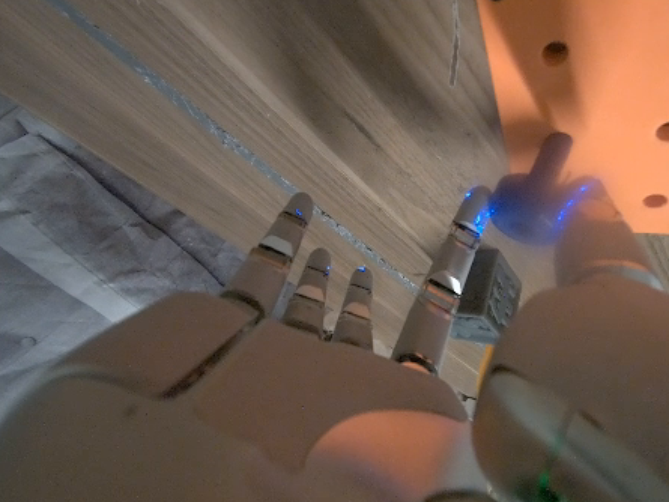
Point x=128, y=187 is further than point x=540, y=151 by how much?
34.1 centimetres
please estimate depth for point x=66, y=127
41.4 centimetres
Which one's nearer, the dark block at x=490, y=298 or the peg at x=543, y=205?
the peg
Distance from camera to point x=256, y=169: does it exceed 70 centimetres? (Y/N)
N
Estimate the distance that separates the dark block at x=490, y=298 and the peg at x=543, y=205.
12.8 centimetres
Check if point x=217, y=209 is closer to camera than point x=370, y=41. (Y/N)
N
